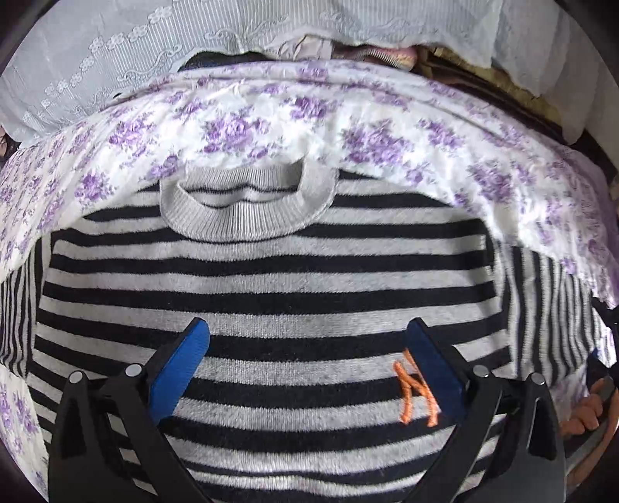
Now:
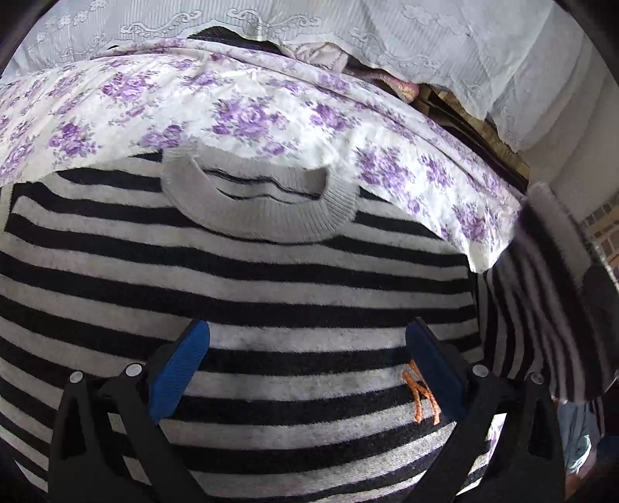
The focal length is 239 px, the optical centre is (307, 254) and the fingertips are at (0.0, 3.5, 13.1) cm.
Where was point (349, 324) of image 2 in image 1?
[320, 310]
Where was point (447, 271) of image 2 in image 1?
[456, 242]
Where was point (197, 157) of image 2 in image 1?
[185, 180]
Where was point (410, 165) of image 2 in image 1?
[406, 133]
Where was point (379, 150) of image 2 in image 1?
[368, 126]
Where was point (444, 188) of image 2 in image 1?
[453, 149]
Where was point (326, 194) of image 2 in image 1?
[302, 185]
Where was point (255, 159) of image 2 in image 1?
[239, 167]
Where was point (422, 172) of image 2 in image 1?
[422, 137]
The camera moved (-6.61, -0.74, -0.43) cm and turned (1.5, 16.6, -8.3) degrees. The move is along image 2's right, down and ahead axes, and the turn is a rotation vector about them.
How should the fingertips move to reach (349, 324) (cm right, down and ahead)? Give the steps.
Match in image 1: (320, 310)
Lens distortion: small
Without the rotation = (320, 310) rotated by (-1.5, -16.6, 8.3) degrees = (241, 315)
Shift in x = 241 - 349 = -108 px
Pixels from centre = 241 - 307 = -66 px
Depth = (focal length * move right - pixels from centre * move ahead) / shift = (239 * (-6.61) - (-66) * (-0.43)) / (-108) = (-1579.79 - 28.38) / (-108) = -1608.17 / (-108) = 14.9 cm
Right of the camera ~ 2.8 cm
Down from the camera ~ 4.5 cm
From the fingertips = (right, down, depth) - fingertips = (2.8, 4.5, 14.9) - (0.0, 3.5, 13.1) = (2.8, 1.0, 1.8) cm
Between the fingers? maybe
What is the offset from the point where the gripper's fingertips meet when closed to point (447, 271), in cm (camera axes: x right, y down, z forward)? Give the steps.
Match in image 1: (456, 242)
Lens distortion: large, but it has little effect on this depth
Without the rotation = (456, 242) rotated by (-1.5, -16.6, 8.3) degrees = (372, 264)
Shift in x = 372 - 447 = -75 px
Pixels from centre = 372 - 307 = 65 px
Depth = (focal length * move right - pixels from centre * move ahead) / shift = (239 * (-6.61) - 65 * (-0.43)) / (-75) = (-1579.79 - (-27.95)) / (-75) = -1551.84 / (-75) = 20.7 cm
Right of the camera ~ 13.9 cm
Down from the camera ~ 1.6 cm
From the fingertips = (right, down, depth) - fingertips = (13.9, 1.6, 20.7) - (0.0, 3.5, 13.1) = (13.9, -1.9, 7.6) cm
Between the fingers? no
